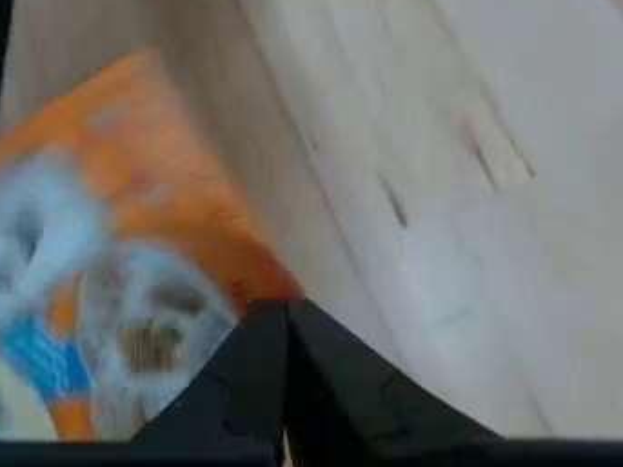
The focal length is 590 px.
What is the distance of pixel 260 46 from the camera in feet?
0.595

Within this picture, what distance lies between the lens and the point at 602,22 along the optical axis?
0.596 ft

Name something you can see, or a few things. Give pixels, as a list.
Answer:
- orange box (0,329)

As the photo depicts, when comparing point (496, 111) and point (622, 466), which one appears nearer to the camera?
point (622, 466)

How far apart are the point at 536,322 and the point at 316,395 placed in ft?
0.311

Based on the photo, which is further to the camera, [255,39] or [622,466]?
[255,39]

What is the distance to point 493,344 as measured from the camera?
0.155 meters

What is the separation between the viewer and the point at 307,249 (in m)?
0.163

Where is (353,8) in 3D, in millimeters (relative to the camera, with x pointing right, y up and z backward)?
(12, 70, -185)

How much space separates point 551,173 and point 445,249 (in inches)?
1.39

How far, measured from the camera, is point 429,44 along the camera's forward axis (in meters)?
0.180

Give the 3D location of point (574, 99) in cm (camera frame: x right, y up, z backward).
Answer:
(7.2, 3.7, -17.5)

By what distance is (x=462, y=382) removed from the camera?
5.98 inches

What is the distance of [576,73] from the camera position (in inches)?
6.96

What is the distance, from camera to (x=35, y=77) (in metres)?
0.179

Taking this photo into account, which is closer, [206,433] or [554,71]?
[206,433]

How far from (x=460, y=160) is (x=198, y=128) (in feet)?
0.246

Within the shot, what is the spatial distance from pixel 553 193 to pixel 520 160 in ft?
0.039
